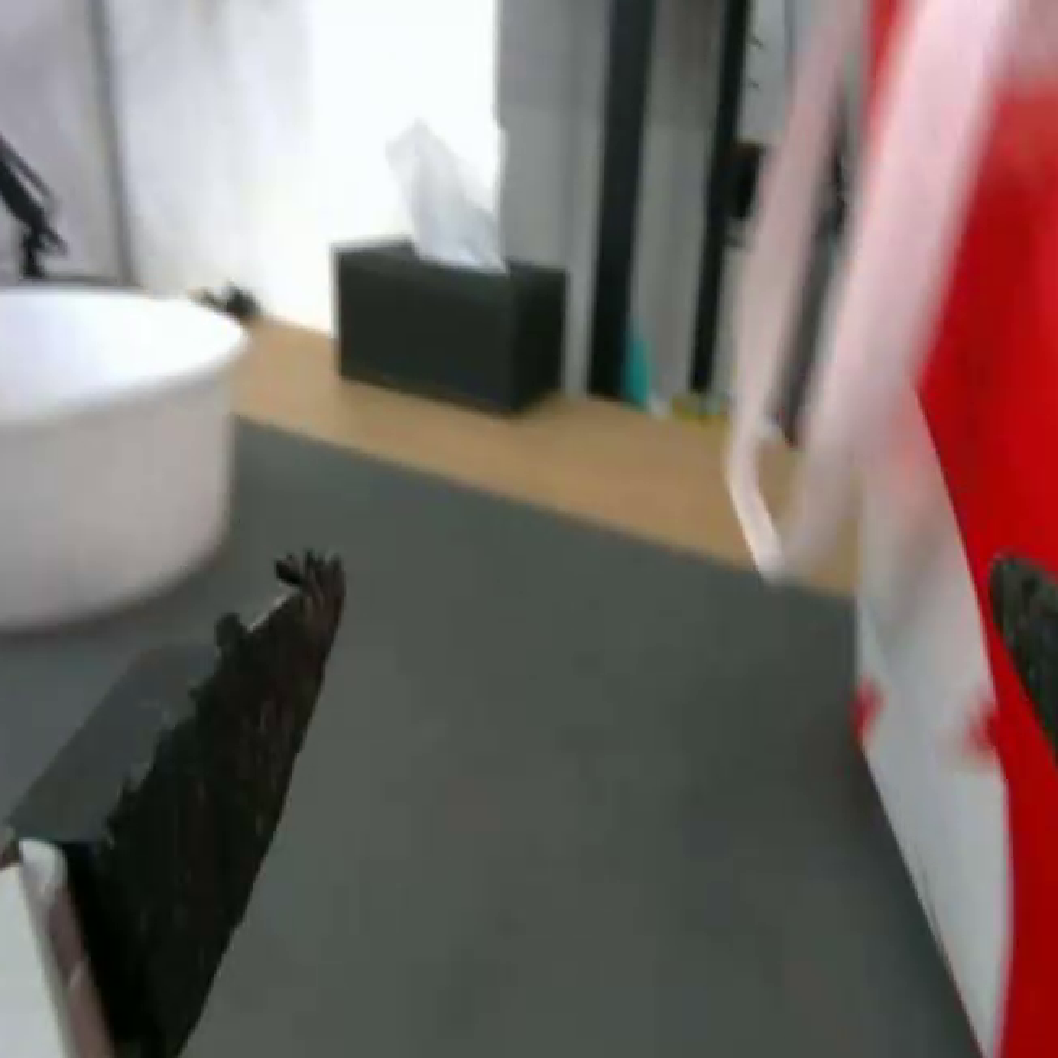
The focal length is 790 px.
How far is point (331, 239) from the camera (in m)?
0.918
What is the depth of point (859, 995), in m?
0.293
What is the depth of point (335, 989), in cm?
27.5
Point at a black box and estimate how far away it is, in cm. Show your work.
Position in the image: (438, 330)
Opposite edges: (336, 308), (562, 346)
Apparent span = sqrt((562 - 336)^2 + (346 - 308)^2) = 229 px
True span: about 22.6 cm
Distance = focal length * true span / apparent span = 790 * 22.6 / 229 = 78.0 cm
